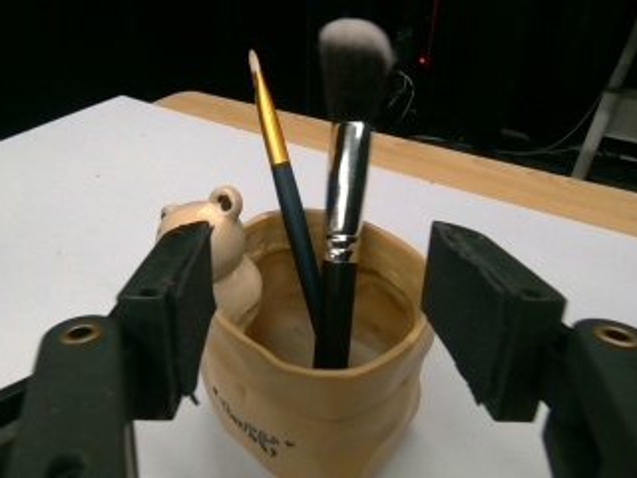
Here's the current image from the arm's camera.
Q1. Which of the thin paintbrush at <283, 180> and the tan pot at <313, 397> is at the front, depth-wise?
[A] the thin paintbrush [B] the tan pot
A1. B

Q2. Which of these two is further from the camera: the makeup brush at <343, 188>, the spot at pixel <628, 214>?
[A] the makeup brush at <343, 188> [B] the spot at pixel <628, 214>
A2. B

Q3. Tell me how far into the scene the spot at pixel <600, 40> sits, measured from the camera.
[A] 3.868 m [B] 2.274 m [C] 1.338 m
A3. C

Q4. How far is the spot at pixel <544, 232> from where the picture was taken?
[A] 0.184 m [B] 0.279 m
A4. B

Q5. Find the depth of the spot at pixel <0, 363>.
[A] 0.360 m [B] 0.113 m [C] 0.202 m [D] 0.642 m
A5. C

